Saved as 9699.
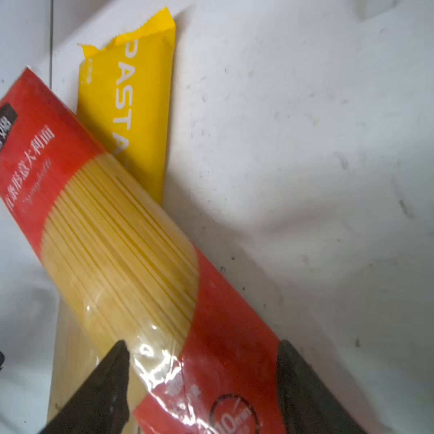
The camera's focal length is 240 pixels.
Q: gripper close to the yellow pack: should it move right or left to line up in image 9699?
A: Left.
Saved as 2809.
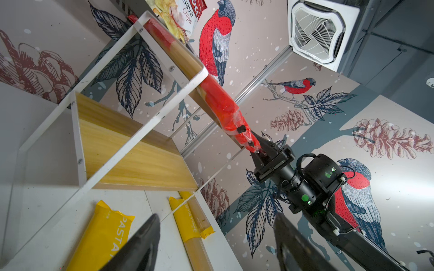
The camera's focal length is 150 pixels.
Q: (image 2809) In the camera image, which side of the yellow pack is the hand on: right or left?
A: Right.
